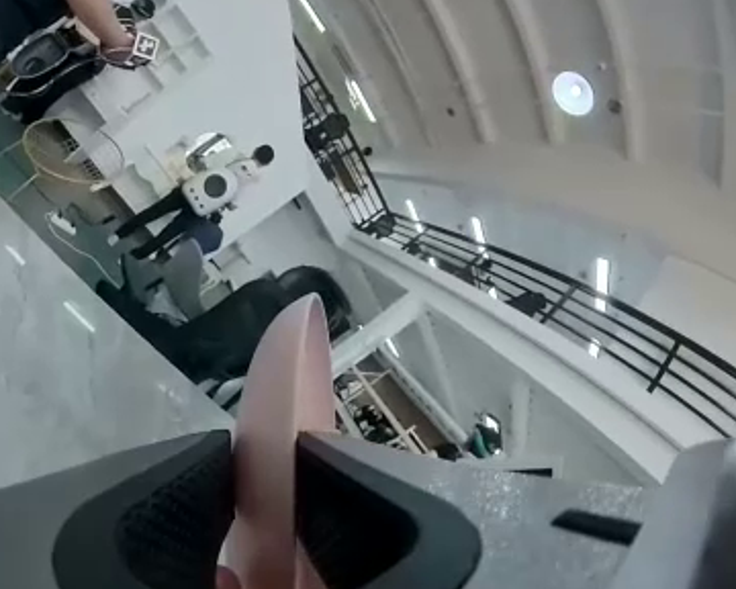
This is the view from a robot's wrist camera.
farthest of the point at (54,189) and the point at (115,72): The point at (115,72).
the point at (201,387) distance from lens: 0.89 metres.
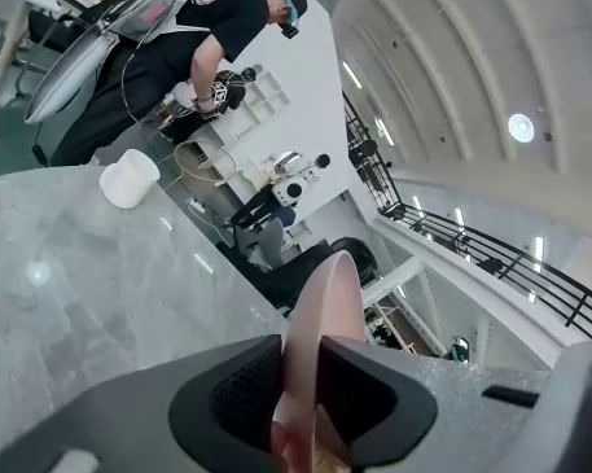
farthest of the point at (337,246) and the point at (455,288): The point at (455,288).
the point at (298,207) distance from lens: 3.73 metres.
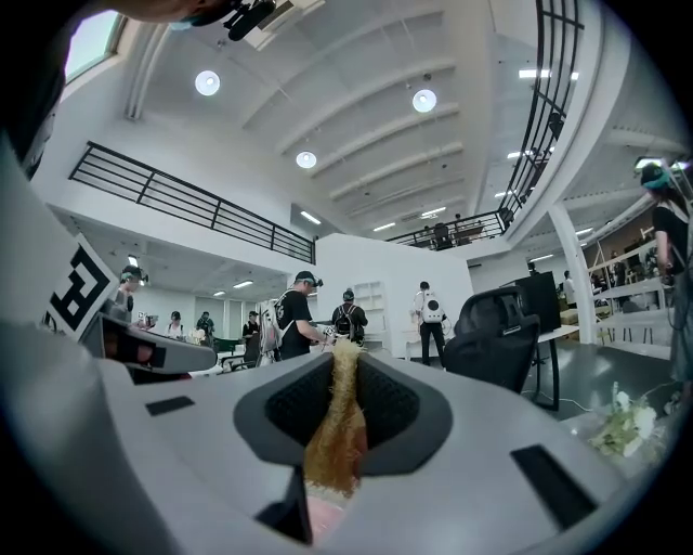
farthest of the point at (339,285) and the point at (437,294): The point at (339,285).
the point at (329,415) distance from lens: 0.09 metres.
